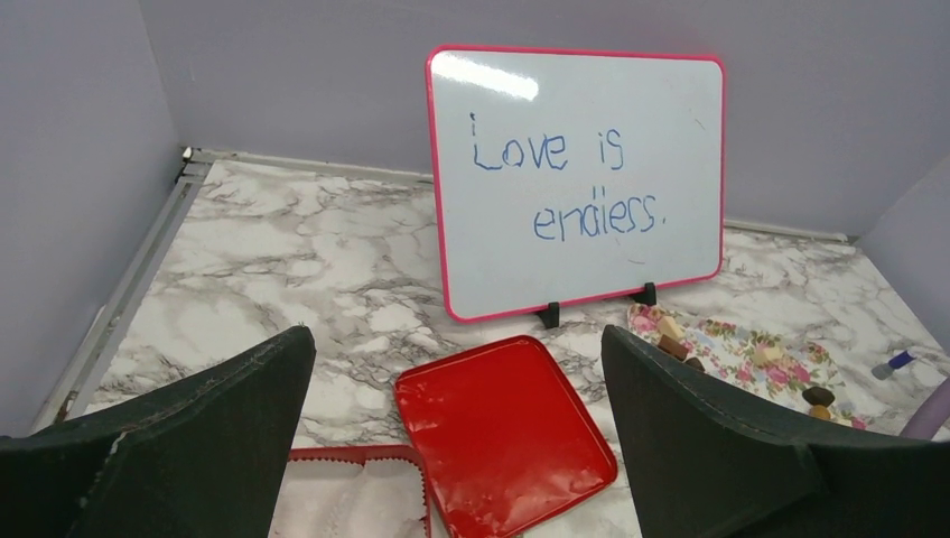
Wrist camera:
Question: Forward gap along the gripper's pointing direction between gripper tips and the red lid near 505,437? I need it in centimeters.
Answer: 10.7 cm along the approach axis.

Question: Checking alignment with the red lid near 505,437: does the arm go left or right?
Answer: Right, judging by the image.

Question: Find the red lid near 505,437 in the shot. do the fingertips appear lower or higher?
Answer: The fingertips are higher in the shot.

